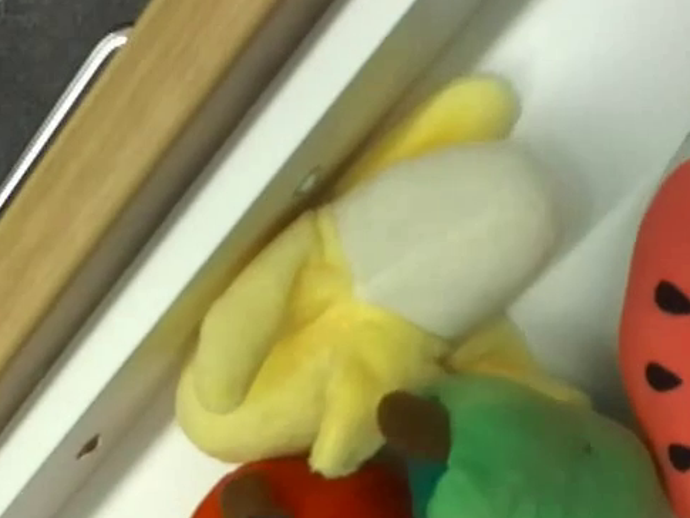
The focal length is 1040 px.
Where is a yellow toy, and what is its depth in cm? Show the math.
Pixel: (359, 310)
Edge pixels: (198, 340), (556, 229)
Apparent size = √((556 - 198)² + (340 - 229)²) = 375 px
Physical size ≈ 9.1 cm
Depth = focal length × physical size / apparent size = 1040 × 9.1 / 375 = 25.2 cm
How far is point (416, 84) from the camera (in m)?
0.288
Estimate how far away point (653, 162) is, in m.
0.290
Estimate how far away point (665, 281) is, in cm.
25.1
